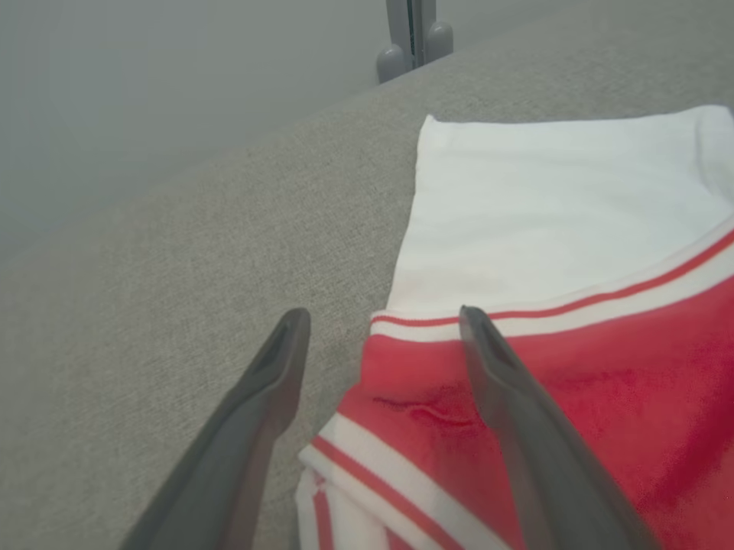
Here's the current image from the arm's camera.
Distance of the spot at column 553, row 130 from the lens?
0.164 metres
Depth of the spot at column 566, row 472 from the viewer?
0.057 metres
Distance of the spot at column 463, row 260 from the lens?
0.136 metres
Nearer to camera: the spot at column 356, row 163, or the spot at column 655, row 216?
the spot at column 655, row 216
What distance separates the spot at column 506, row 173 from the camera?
0.157 metres
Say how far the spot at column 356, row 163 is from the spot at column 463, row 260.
0.074 metres
